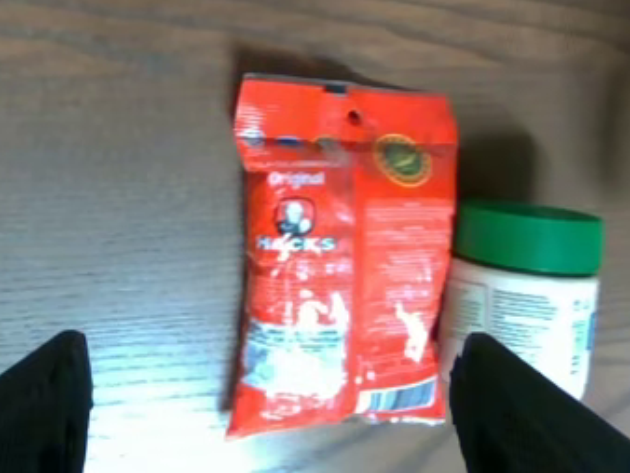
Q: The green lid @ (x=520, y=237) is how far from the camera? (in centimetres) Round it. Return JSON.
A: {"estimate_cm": 26}
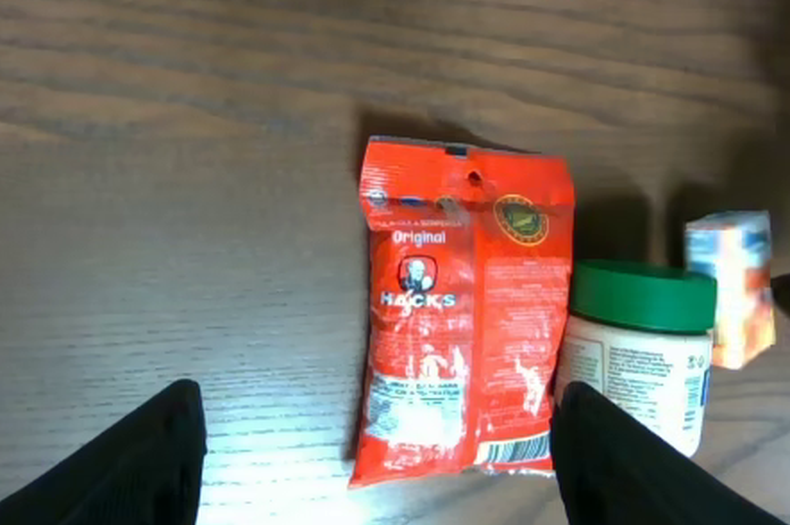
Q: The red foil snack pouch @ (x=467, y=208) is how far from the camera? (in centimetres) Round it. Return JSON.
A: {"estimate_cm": 26}
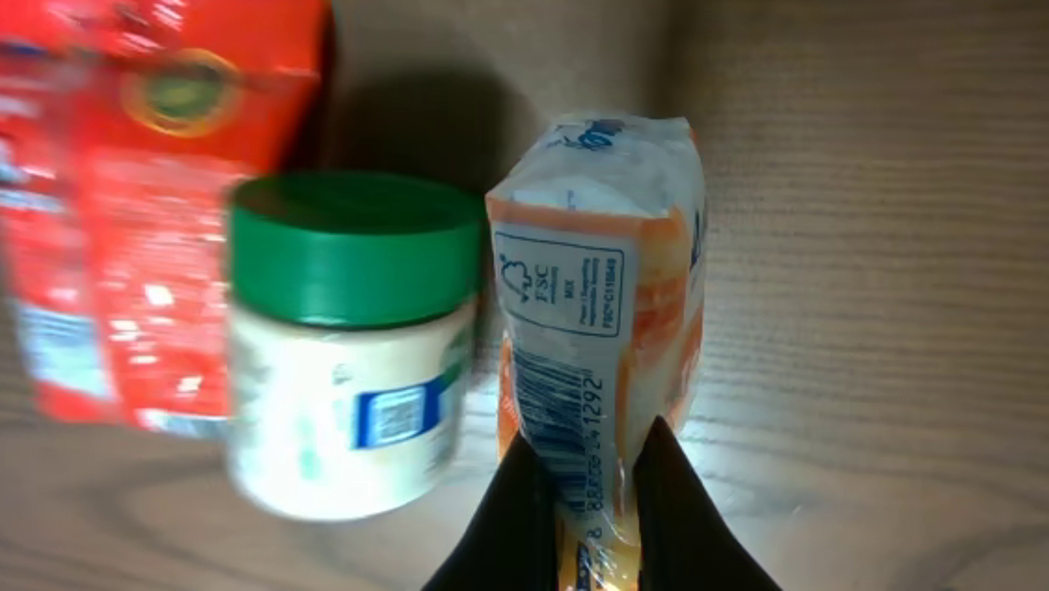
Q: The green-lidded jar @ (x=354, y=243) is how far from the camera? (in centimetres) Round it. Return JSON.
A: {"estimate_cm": 14}
